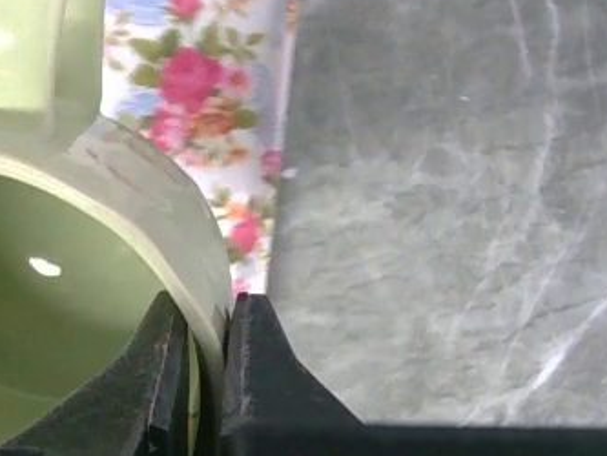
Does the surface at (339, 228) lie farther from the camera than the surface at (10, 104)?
Yes.

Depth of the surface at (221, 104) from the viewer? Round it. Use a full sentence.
The distance from the camera to the surface at (221, 104) is 12 inches.

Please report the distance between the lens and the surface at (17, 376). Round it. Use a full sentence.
The surface at (17, 376) has a depth from the camera of 7 inches.

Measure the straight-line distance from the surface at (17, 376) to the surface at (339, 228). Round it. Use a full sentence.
The actual distance between the surface at (17, 376) and the surface at (339, 228) is close to 6 inches.

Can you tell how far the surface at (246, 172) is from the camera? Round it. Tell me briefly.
The surface at (246, 172) is at a depth of 12 inches.

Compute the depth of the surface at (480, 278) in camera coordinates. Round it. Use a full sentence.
The distance between the lens and the surface at (480, 278) is 13 inches.

